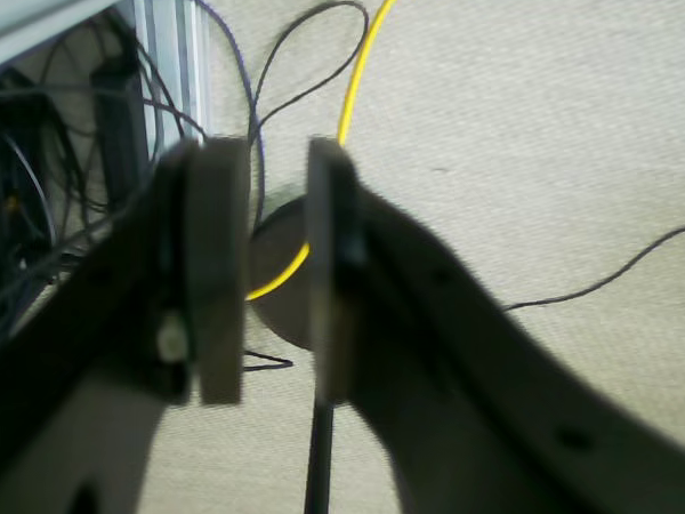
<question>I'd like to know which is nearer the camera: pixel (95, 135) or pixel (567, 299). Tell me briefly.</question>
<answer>Closer: pixel (95, 135)</answer>
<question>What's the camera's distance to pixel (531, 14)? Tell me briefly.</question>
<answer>Approximately 588 mm.</answer>
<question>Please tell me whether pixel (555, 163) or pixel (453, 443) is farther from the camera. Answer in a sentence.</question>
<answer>The more distant is pixel (555, 163).</answer>
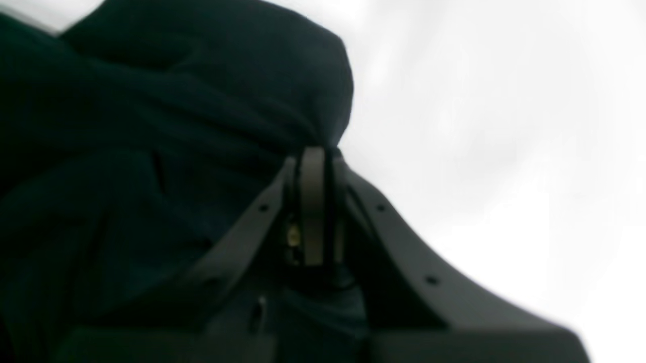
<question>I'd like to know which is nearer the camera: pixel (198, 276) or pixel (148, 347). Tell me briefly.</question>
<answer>Closer: pixel (148, 347)</answer>
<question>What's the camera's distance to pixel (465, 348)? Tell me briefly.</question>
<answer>Approximately 38 mm.</answer>
